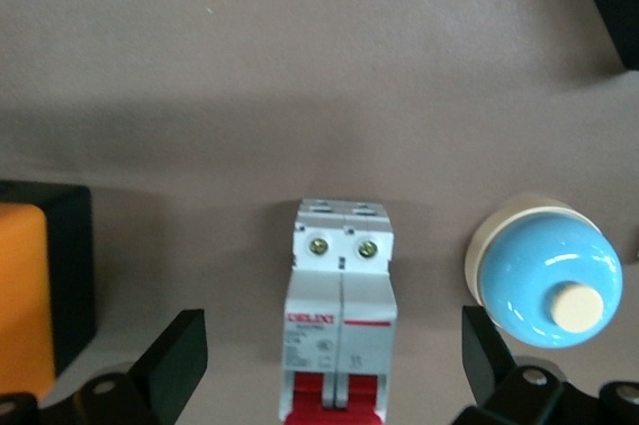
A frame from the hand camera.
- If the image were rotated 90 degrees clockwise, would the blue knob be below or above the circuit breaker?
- below
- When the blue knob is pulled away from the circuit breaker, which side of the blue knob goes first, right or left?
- right
